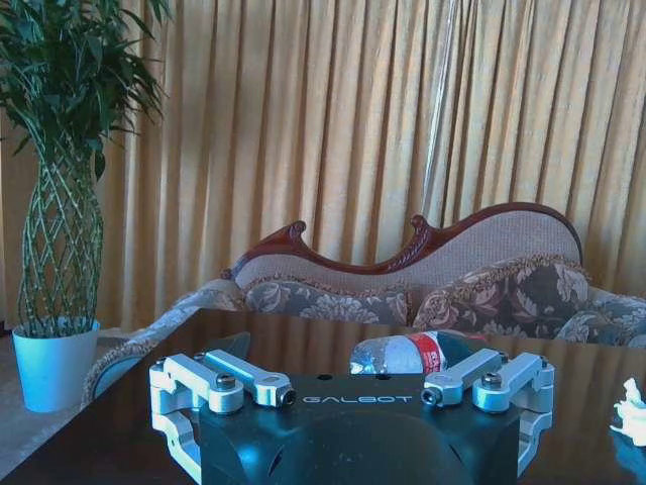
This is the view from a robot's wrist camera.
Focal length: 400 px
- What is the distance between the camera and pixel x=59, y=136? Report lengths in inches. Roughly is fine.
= 64
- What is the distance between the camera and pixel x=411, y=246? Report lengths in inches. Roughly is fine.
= 74
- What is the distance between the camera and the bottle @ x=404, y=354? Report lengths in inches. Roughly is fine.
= 18
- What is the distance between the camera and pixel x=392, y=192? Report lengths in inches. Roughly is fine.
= 92
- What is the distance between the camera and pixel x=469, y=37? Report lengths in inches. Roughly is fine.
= 89
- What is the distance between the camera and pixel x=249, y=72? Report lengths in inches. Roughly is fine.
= 89
